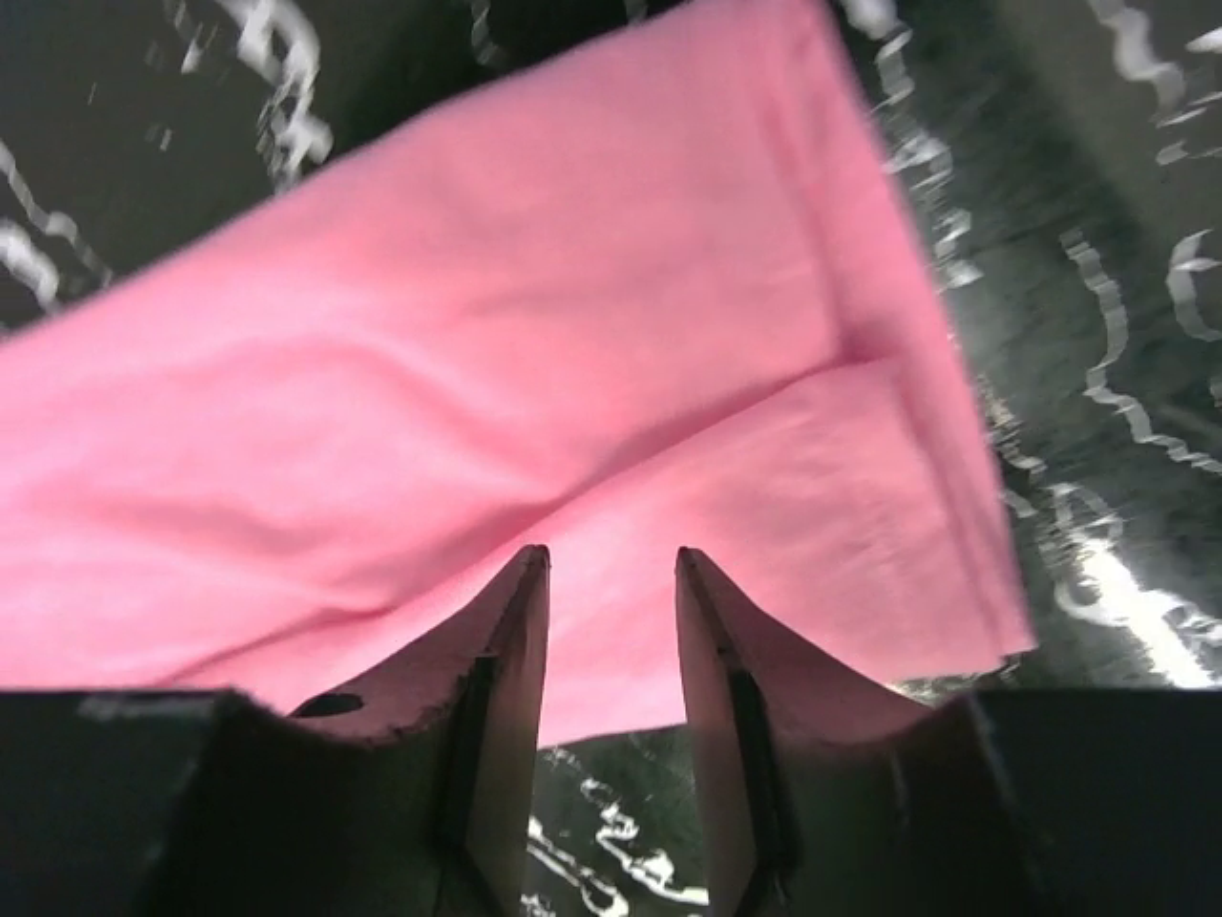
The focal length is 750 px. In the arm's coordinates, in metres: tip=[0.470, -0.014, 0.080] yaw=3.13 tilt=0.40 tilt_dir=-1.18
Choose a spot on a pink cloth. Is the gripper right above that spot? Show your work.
Pink cloth: pixel (613, 314)
Spot straight below the gripper: (649, 428)
Error right in the picture ≈ -0.009 m
Error up in the picture ≈ 0.032 m
Picture right, in the arm's axes = (cos(yaw), sin(yaw)) = (cos(3.13), sin(3.13)) = (-1.000, 0.012)
Picture up, in the arm's axes = (-sin(yaw), cos(yaw)) = (-0.012, -1.000)
Move = error right * picture right + error up * picture up = -0.009 * (-1.000, 0.012) + 0.032 * (-0.012, -1.000) = (0.009, -0.032) m
Goal = tip + move = (0.470, -0.014) + (0.009, -0.032) = (0.479, -0.046) m
Length of the move = sqrt(0.009^2 + (-0.032)^2) = 0.033 m
Lined up (within 0.02 m)? 0.033 >= 0.02, so no
